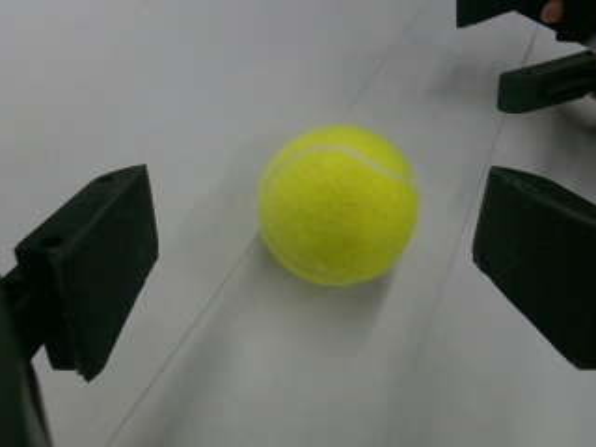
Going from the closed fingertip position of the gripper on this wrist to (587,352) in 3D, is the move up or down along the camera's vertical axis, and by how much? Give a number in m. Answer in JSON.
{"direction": "down", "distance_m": 0.028}

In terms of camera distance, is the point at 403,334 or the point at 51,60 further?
the point at 51,60

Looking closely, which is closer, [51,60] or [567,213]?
[567,213]

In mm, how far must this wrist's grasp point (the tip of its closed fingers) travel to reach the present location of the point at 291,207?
40

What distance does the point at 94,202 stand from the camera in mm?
81

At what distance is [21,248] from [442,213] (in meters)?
0.210

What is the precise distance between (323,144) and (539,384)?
0.156 m

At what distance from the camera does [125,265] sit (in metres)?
0.086

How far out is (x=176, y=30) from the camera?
251mm

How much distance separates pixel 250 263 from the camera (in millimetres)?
188

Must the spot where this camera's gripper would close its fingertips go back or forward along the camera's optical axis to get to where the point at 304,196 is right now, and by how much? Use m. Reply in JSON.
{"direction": "forward", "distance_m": 0.037}

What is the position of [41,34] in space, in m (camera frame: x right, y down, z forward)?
(-0.144, -0.106, 0.222)

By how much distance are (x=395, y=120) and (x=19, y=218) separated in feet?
0.702

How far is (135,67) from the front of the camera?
227 mm

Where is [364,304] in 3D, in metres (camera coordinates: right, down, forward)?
(0.031, 0.038, 0.192)

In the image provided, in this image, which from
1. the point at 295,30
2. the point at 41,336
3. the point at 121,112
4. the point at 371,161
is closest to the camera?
the point at 41,336

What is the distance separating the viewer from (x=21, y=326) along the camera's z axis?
65 mm

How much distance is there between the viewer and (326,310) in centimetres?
18.6

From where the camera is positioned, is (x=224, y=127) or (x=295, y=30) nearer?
(x=224, y=127)

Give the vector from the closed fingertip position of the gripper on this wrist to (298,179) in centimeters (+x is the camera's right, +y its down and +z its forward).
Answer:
(-0.2, -1.1, 3.9)

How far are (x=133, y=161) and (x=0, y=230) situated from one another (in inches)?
2.49

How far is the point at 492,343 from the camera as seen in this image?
0.652 feet

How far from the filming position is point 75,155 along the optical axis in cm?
19.1

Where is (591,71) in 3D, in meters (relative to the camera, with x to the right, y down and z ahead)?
(0.143, -0.074, 0.198)

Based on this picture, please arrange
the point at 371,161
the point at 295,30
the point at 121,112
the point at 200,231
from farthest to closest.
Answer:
the point at 295,30, the point at 121,112, the point at 200,231, the point at 371,161

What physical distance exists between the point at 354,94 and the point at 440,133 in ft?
0.203

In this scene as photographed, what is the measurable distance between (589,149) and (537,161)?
0.181 ft
